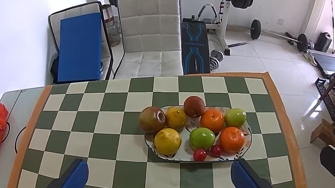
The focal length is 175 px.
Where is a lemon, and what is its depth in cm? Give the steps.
Pixel: (167, 141)
Endpoints: (154, 138), (180, 146)
Size in pixels = sqrt((180 - 154)**2 + (146 - 138)**2) = 27 px
Physical size ~ 6.0 cm
Distance = focal length * physical size / size in pixels = 175 * 6.0 / 27 = 38.9 cm
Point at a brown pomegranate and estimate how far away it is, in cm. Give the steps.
Pixel: (152, 120)
Endpoints: (152, 106), (152, 133)
Size in pixels = 133 - 106 = 27 px
Physical size ~ 6.3 cm
Distance = focal length * physical size / size in pixels = 175 * 6.3 / 27 = 40.8 cm
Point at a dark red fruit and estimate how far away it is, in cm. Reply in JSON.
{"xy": [194, 106], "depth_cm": 41.5}
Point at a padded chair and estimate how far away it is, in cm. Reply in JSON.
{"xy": [150, 36], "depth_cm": 107.8}
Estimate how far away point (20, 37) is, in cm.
68.9
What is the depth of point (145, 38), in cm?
109.2
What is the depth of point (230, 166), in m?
0.386
